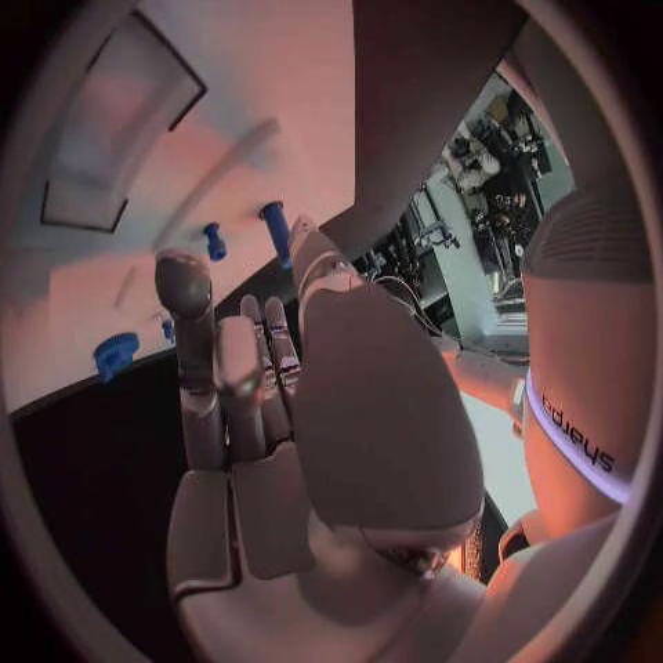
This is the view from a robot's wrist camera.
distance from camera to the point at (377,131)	122 mm
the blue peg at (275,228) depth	132 mm
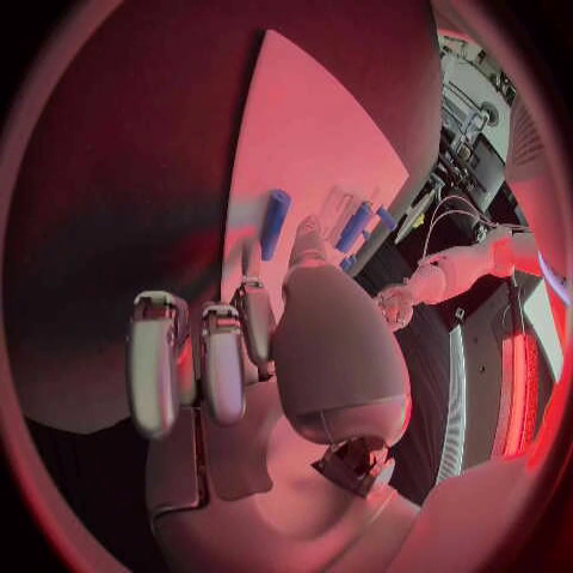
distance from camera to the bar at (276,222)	113 mm
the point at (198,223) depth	93 mm
